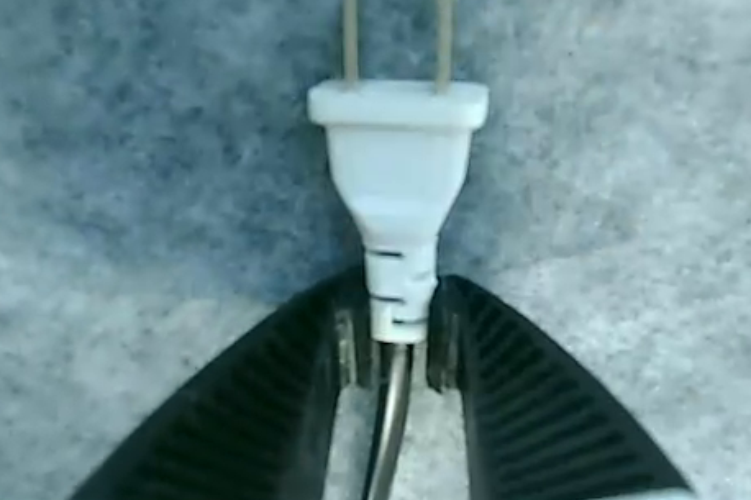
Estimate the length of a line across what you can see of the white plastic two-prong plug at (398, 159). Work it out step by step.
Physical size: about 2.0 cm
Edge pixels: (328, 140), (464, 177)
Apparent size = sqrt((464 - 328)^2 + (177 - 140)^2) = 141 px
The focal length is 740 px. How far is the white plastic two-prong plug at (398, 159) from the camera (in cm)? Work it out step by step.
Depth = focal length * physical size / apparent size = 740 * 2.0 / 141 = 10.5 cm
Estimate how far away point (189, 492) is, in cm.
8.1
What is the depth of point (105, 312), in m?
0.118
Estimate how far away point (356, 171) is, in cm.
10.4
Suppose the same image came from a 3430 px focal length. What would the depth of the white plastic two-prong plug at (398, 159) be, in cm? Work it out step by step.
Depth = focal length * physical size / apparent size = 3430 * 2.0 / 141 = 48.7 cm
